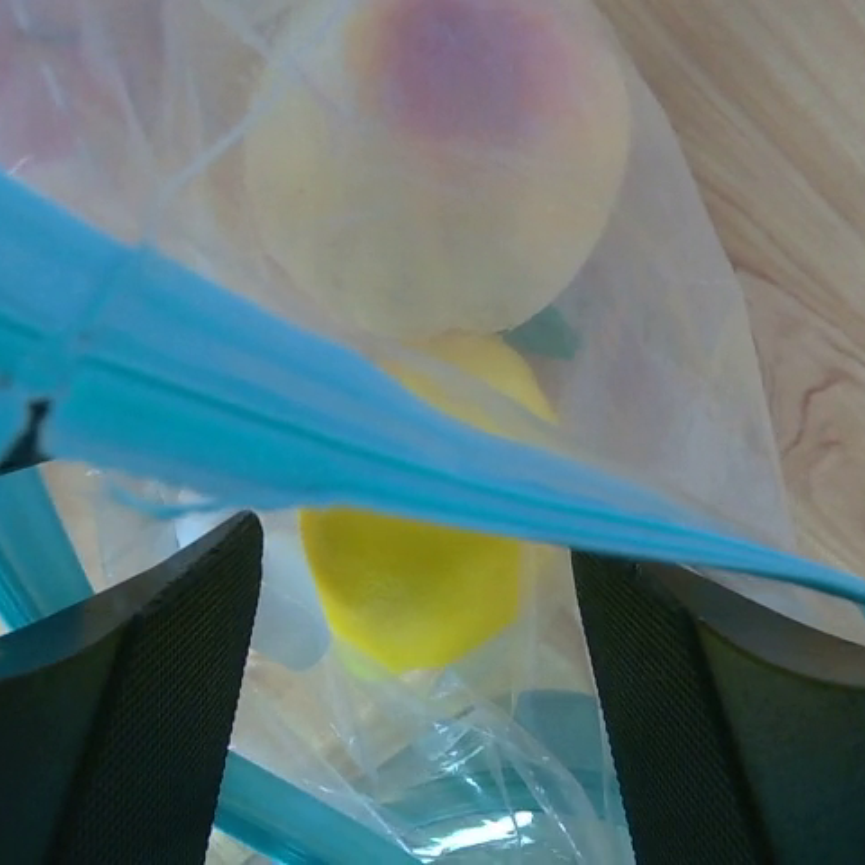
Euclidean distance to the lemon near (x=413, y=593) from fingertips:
2.3 centimetres
